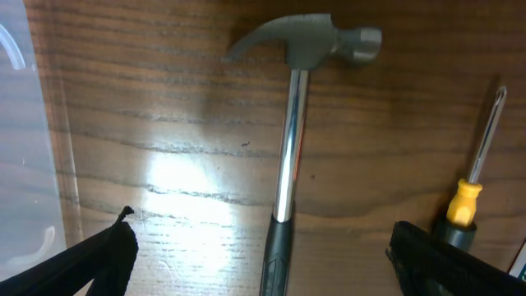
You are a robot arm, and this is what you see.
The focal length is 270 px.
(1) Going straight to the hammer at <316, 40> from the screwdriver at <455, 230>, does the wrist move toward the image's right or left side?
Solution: Left.
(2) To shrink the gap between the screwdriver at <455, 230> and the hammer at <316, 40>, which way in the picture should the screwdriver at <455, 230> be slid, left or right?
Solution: Left.
